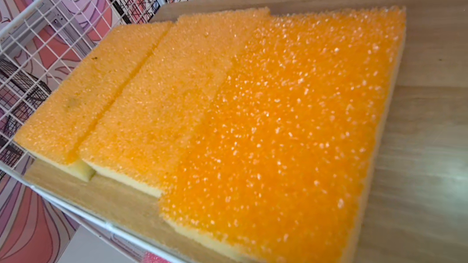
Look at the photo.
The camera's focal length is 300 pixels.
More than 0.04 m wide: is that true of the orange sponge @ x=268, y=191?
Yes.
